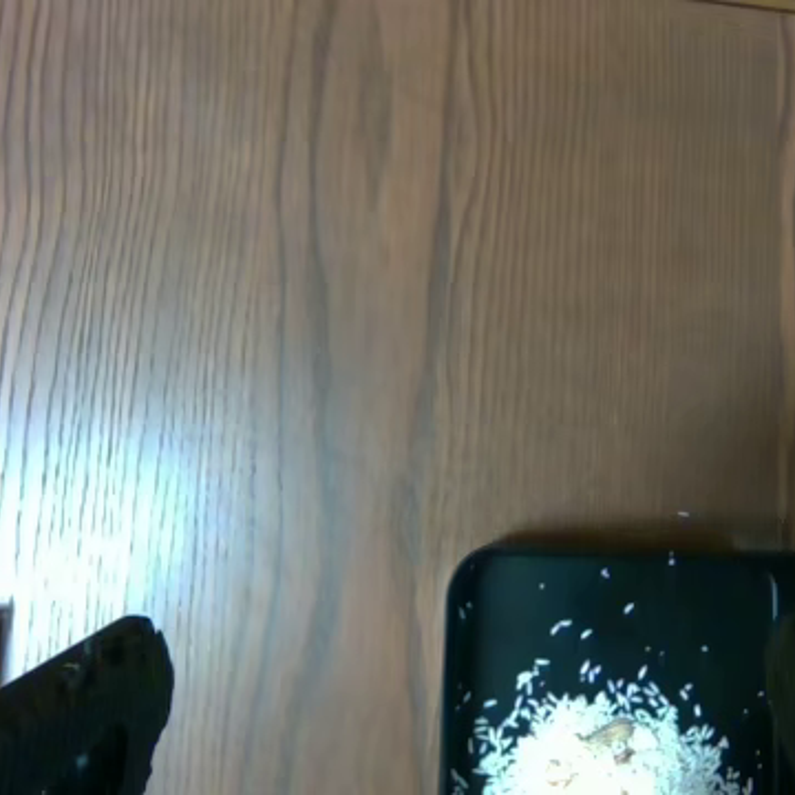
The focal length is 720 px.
**What is the lateral distance, with direction, from the gripper tips to the black tray at (709,599)?
[1] 5.0 inches to the left [2] 5.0 inches to the right**
2

**How far in front of the end effector tip, along its axis, is the black tray at (709,599)?
[1] 4.7 inches [2] 8.5 inches [3] 27.6 inches [4] 15.3 inches**
2

